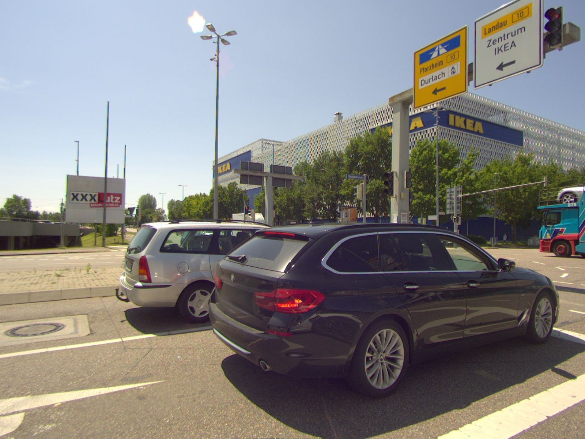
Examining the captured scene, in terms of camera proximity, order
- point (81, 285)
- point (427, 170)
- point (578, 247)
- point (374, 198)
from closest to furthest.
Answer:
1. point (81, 285)
2. point (578, 247)
3. point (427, 170)
4. point (374, 198)

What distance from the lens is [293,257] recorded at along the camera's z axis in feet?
10.2

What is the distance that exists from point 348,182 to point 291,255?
62339 millimetres

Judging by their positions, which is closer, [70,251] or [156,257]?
[156,257]

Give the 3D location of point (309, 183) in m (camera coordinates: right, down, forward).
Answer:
(3.65, -7.36, 76.86)

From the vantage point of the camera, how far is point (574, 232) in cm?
2044

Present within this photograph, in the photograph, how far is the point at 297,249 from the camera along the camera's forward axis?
3.04 metres

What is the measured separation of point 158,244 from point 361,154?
62232 millimetres

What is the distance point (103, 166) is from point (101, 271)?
73.9ft

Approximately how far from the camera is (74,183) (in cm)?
3232

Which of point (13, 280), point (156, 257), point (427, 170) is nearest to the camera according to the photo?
point (156, 257)

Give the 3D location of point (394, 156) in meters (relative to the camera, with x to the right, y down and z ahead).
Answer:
(3.49, -2.07, 12.62)

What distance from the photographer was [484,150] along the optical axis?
7928cm

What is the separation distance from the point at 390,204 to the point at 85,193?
3036cm

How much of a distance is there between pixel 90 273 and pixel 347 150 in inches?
2460

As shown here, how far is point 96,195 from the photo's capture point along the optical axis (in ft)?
109

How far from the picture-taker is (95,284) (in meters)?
7.01

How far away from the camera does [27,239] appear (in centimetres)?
4992

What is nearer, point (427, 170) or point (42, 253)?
point (42, 253)

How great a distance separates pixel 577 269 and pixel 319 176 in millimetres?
61243

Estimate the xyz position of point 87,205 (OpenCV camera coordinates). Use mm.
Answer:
(-19177, -1255, 32788)

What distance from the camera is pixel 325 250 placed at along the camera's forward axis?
3256 millimetres

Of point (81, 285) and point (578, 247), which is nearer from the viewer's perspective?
point (81, 285)
